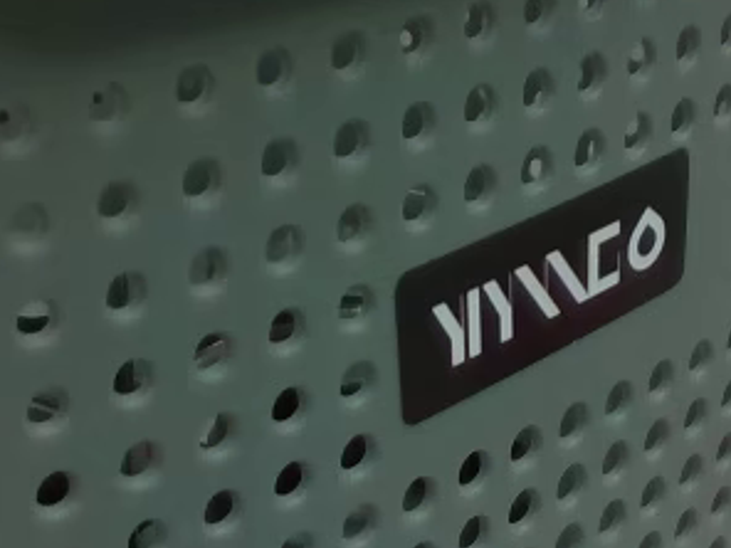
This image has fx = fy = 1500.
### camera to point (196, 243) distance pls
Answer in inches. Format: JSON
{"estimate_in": 6.4}

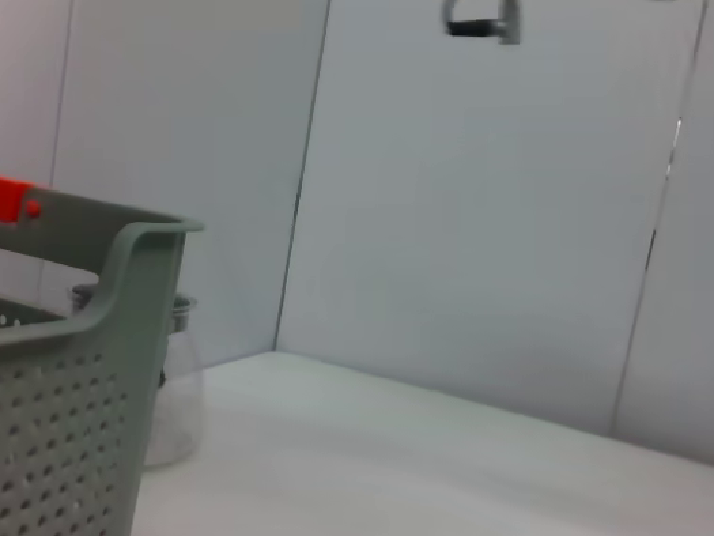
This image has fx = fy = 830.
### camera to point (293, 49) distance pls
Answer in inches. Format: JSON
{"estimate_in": 36.5}

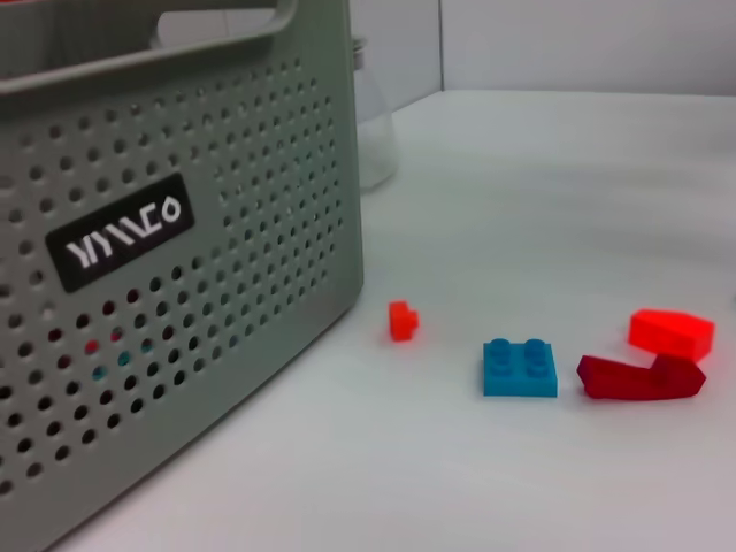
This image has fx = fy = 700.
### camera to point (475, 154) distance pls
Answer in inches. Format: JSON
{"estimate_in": 26.1}

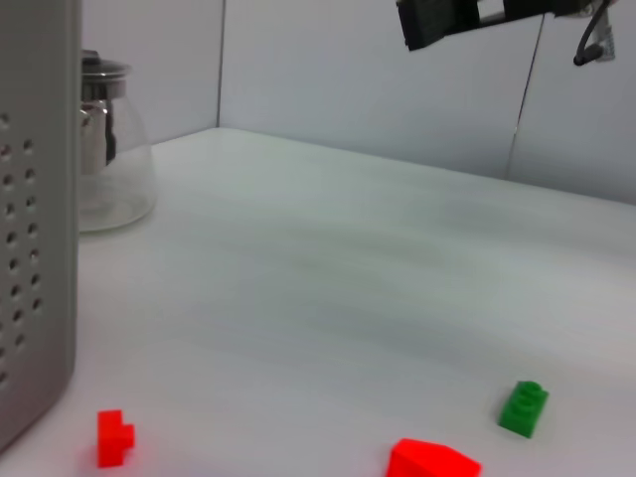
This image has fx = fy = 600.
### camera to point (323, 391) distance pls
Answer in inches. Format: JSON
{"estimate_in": 11.8}

